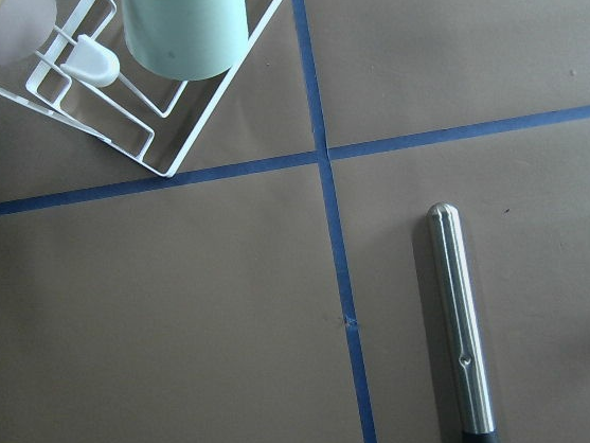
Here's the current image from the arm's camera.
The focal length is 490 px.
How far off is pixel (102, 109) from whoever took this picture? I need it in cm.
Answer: about 39.4 centimetres
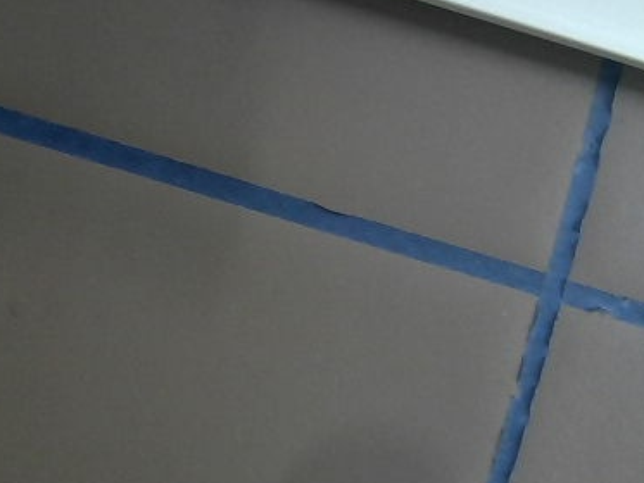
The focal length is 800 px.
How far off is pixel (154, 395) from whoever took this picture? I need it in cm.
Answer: about 30.5 centimetres
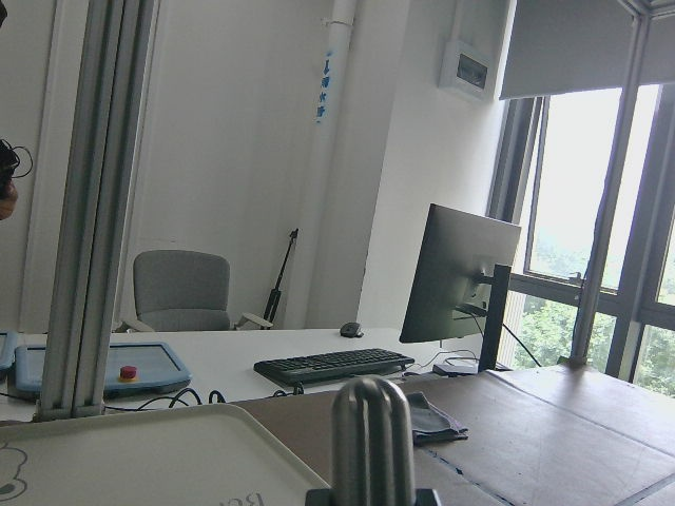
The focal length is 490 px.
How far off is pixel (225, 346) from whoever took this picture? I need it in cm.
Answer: about 132.3 centimetres
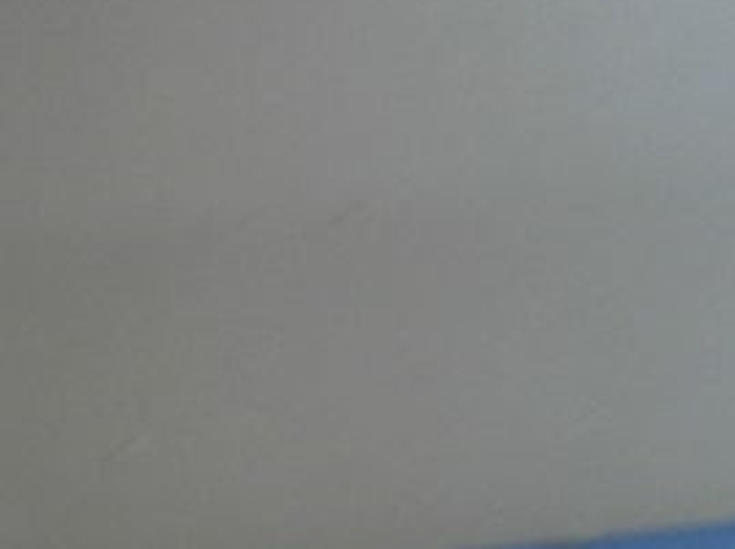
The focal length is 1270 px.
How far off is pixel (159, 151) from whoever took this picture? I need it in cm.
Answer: about 25.4 centimetres
